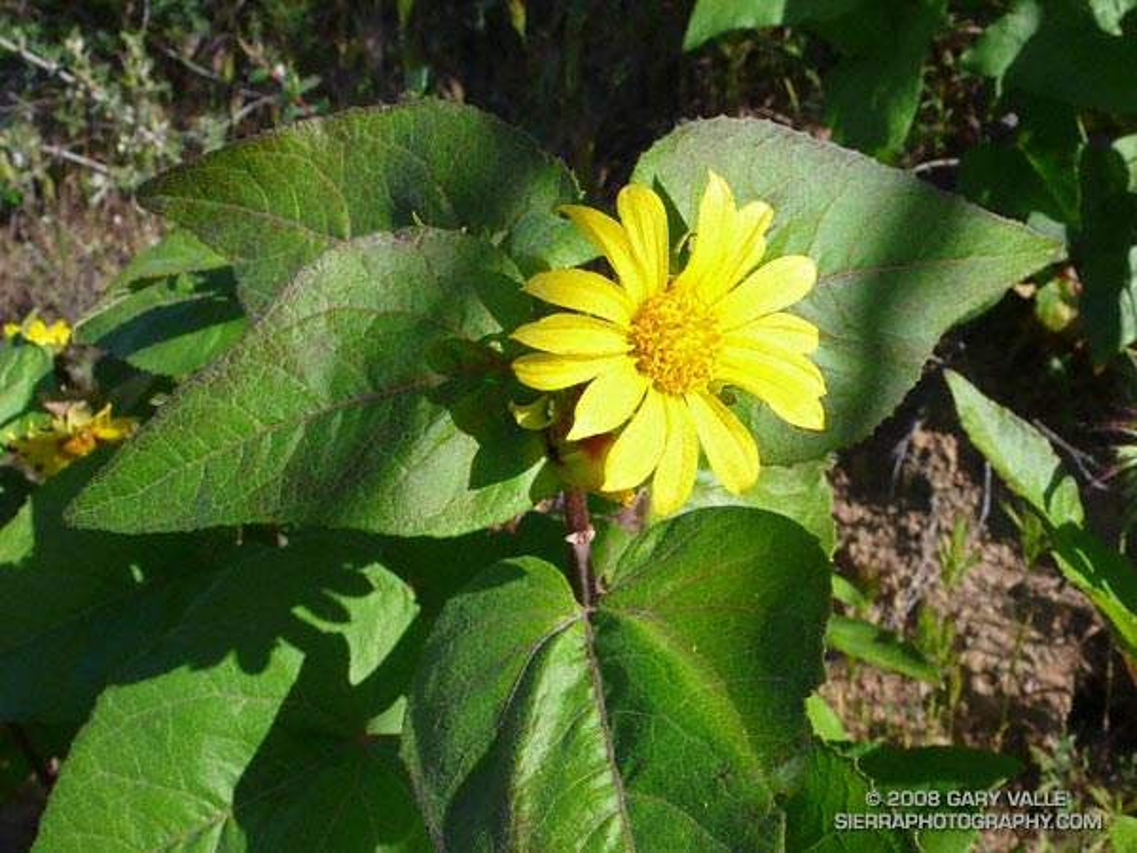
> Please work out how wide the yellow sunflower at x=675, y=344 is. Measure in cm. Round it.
Somewhere near 5 centimeters.
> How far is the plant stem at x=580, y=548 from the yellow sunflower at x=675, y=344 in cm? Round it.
Just about 4 centimeters.
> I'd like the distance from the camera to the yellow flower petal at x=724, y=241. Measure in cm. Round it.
I'd estimate 24 centimeters.
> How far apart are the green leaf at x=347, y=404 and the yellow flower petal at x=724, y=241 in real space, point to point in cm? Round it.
The distance is about 6 centimeters.
